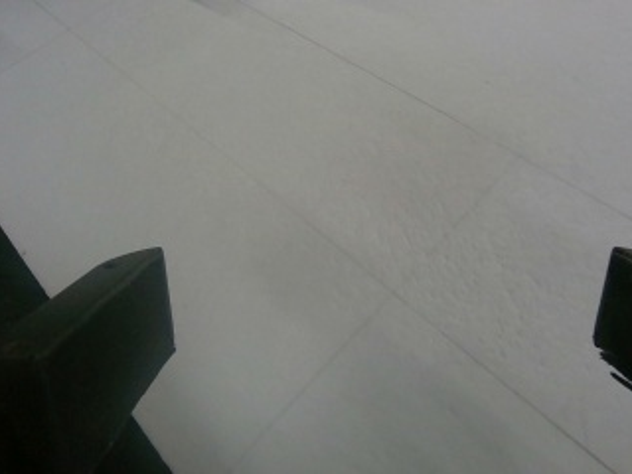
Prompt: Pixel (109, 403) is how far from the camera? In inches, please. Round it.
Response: 3

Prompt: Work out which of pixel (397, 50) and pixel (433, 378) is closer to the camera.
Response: pixel (433, 378)

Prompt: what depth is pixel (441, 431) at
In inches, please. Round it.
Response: 6

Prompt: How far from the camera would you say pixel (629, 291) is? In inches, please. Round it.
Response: 3

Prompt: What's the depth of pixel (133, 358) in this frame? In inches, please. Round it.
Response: 3

